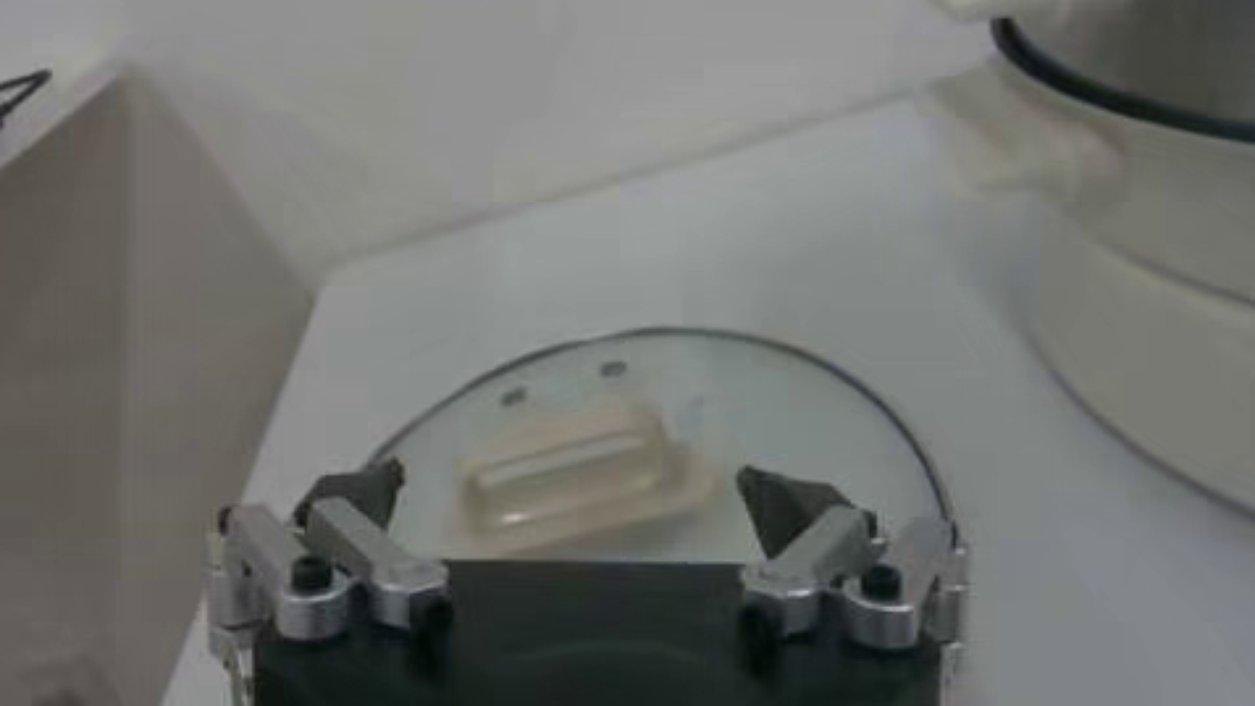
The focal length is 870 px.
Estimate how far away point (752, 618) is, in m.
0.15
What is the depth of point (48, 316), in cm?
72.8
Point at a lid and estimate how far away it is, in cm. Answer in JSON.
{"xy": [573, 460], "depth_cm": 34.9}
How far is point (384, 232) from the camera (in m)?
0.68
